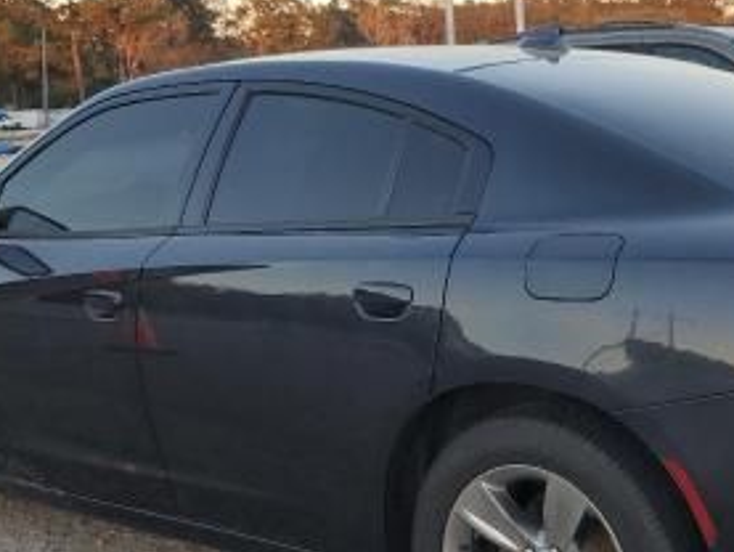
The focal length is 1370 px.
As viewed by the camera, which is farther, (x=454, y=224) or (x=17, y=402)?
(x=17, y=402)

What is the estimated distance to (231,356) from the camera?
3519mm

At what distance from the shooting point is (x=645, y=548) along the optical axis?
107 inches

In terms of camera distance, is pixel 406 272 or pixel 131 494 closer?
pixel 406 272

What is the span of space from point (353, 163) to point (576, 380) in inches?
37.7

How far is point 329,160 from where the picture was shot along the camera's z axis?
3.52 m

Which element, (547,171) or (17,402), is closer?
(547,171)

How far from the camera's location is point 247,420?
11.5 feet

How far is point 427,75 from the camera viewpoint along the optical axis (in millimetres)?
3444

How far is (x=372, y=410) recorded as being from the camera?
10.5ft

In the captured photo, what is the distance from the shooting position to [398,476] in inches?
128

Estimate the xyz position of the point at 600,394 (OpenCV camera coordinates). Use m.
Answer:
(0.47, 0.24, 2.75)

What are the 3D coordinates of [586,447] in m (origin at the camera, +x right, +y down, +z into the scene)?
(0.46, 0.35, 2.81)

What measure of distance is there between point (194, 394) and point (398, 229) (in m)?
0.77

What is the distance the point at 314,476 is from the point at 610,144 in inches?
42.9

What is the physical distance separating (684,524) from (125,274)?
179 centimetres

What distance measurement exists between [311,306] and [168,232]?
26.2 inches

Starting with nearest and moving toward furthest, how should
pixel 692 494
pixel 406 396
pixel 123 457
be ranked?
1. pixel 692 494
2. pixel 406 396
3. pixel 123 457

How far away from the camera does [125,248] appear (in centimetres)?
391

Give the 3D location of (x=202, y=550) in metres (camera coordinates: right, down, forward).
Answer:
(-0.53, 0.88, 4.45)

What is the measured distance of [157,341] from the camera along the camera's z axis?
372cm

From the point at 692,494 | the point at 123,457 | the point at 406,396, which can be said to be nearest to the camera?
the point at 692,494

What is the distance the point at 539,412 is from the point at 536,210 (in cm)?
45
